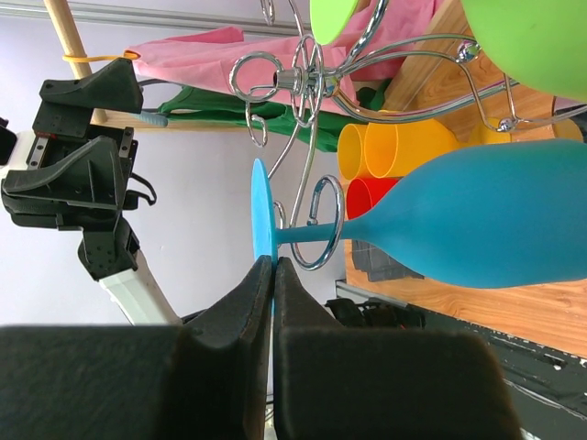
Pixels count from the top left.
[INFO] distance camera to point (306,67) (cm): 22
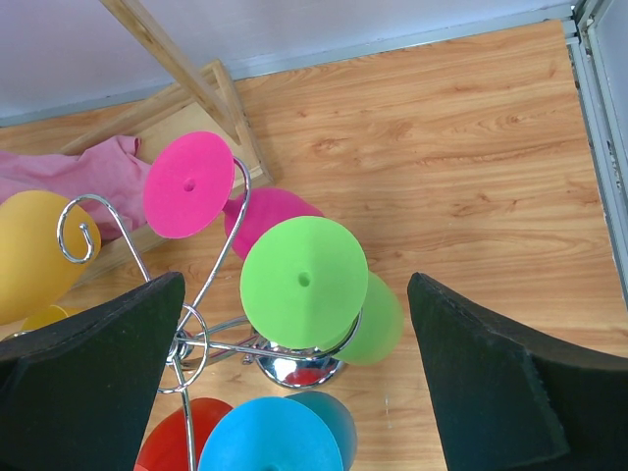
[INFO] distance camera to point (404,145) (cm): 57
